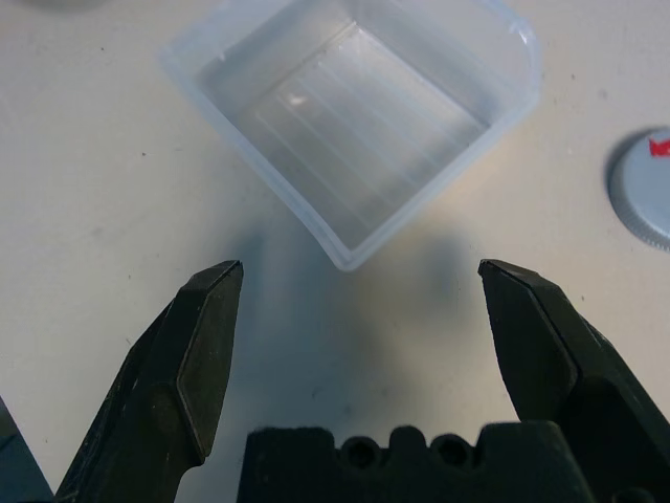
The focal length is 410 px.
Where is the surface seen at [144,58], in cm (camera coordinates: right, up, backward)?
(-9.4, 9.9, -20.9)

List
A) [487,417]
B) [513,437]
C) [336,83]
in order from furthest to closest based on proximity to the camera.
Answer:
[336,83], [487,417], [513,437]

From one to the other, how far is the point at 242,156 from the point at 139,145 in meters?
0.05

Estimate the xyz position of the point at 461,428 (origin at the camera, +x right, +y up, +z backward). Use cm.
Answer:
(4.3, -5.8, -13.6)

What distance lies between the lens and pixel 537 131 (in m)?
0.17

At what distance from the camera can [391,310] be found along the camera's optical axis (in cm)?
15.3

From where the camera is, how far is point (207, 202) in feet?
0.58

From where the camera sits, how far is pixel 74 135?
19.7 centimetres

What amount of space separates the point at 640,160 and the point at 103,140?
0.23 meters

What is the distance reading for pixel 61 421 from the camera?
0.497 feet

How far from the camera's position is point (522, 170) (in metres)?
0.17

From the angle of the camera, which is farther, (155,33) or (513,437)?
(155,33)

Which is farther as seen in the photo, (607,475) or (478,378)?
(478,378)

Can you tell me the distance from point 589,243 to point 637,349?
0.128 feet

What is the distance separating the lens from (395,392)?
0.14 m

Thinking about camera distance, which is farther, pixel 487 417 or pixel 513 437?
pixel 487 417

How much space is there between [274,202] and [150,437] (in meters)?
0.12

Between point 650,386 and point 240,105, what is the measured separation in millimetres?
193

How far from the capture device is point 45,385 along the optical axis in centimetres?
15.7

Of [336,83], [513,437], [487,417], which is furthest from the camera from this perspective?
[336,83]

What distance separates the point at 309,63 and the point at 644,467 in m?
0.19

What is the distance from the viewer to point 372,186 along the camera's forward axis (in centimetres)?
17.0

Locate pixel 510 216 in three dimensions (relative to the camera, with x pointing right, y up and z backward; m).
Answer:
(0.070, 0.014, -0.159)
